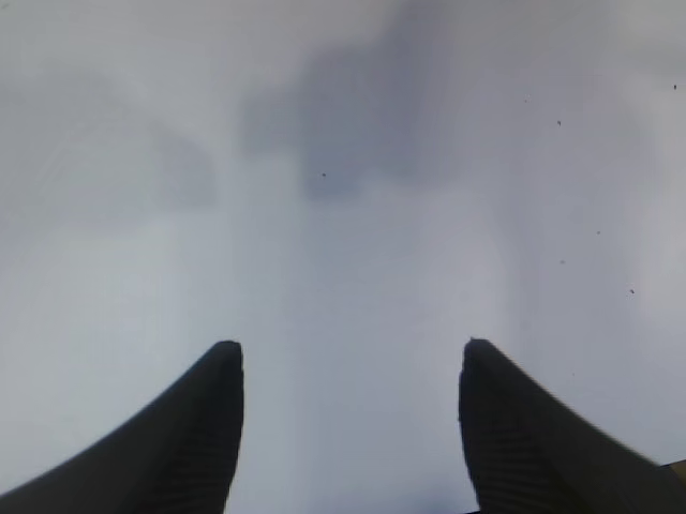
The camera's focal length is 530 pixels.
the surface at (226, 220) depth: 0.226 metres
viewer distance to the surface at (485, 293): 0.257 metres
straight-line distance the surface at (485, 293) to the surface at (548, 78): 0.105 metres
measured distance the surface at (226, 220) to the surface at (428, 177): 0.092 metres
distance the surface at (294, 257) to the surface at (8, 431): 0.139 metres
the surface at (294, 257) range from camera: 0.235 metres
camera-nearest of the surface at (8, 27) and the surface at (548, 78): the surface at (8, 27)
